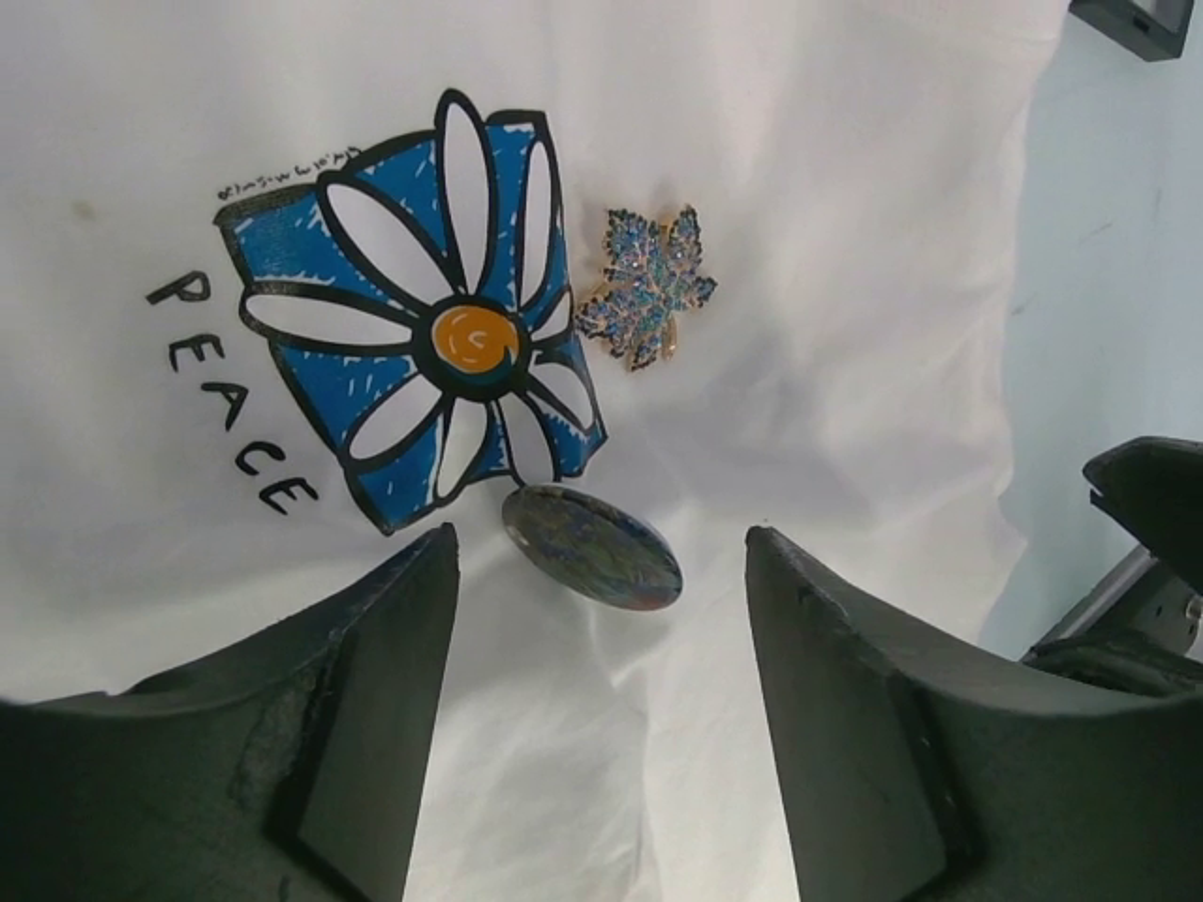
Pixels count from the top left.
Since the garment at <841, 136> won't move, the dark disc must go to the right in the image to meet it.
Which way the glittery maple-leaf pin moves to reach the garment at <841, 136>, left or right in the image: right.
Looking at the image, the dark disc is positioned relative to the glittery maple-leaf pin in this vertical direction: down.
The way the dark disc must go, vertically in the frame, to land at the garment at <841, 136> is up.
